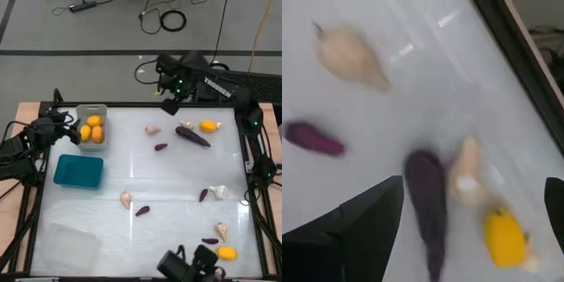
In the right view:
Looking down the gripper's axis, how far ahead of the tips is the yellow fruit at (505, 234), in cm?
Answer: Around 12.8 cm forward.
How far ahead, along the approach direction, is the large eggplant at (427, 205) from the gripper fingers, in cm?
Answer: 12.6 cm along the approach axis.
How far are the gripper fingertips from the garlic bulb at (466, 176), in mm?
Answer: 150 mm, roughly.
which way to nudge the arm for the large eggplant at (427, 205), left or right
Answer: From what I can see, left.
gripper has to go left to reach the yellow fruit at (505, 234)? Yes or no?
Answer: No.
